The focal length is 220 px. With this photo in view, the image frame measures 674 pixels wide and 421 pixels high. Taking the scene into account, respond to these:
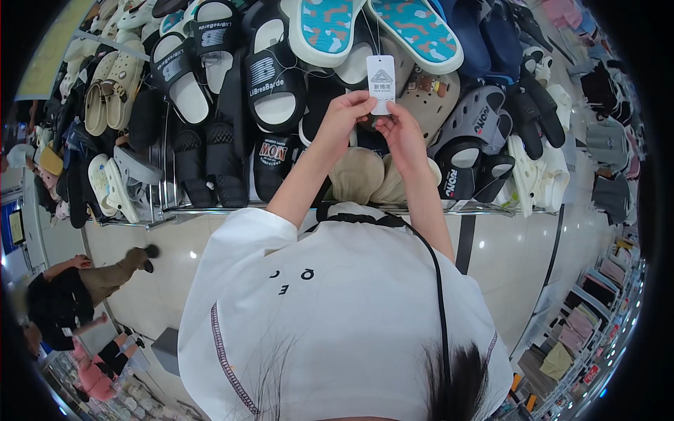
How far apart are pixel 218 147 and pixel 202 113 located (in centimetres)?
10.5

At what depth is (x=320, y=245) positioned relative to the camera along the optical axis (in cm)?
26.3

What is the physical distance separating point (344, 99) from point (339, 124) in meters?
0.048

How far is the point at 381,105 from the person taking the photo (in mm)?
287

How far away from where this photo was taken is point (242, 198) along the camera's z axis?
602 millimetres

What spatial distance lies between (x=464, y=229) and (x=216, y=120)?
1.610 metres

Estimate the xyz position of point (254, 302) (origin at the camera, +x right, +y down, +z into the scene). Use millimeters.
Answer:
(-62, 81, 173)

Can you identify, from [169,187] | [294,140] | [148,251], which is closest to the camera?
[294,140]

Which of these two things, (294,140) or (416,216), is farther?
(294,140)

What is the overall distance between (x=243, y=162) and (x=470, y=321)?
1.942ft

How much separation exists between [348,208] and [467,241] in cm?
136.8

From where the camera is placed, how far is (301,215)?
344 millimetres

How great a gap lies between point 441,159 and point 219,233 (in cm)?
49.2

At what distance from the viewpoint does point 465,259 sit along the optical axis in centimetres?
135.0

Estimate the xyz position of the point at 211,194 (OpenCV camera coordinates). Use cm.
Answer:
(-33.9, -5.3, 58.6)

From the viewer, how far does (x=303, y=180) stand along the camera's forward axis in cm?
30.8

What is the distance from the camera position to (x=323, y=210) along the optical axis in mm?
446

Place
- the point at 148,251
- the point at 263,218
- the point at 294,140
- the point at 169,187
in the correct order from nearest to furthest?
1. the point at 263,218
2. the point at 294,140
3. the point at 169,187
4. the point at 148,251

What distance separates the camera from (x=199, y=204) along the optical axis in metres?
0.598

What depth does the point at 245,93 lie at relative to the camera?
1.180ft

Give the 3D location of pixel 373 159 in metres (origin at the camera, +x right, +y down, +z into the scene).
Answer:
(0.086, -0.091, 0.364)

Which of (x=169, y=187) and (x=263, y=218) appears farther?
(x=169, y=187)

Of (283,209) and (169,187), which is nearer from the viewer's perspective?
(283,209)
